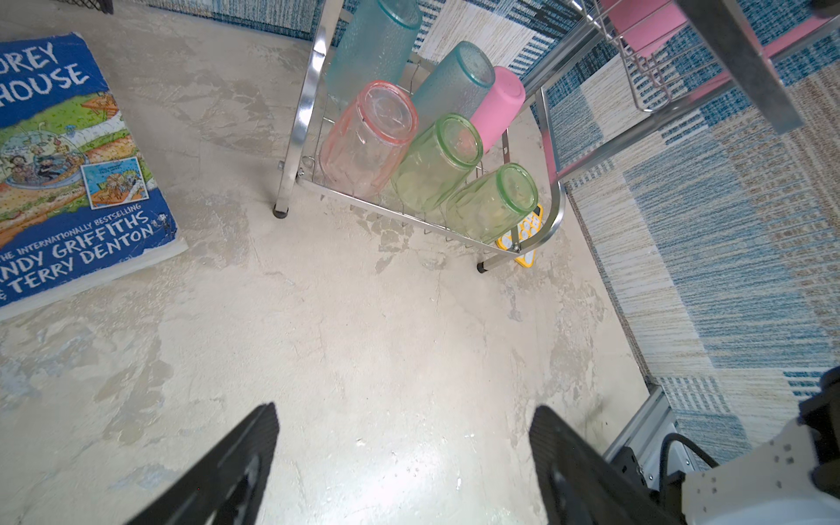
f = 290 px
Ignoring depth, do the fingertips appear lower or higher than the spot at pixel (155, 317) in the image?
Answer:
lower
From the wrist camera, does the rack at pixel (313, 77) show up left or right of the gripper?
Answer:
left
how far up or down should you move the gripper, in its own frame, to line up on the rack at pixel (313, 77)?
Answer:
10.0 centimeters up
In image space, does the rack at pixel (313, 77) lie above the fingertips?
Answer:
yes
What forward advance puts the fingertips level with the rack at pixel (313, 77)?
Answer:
20.9 centimeters
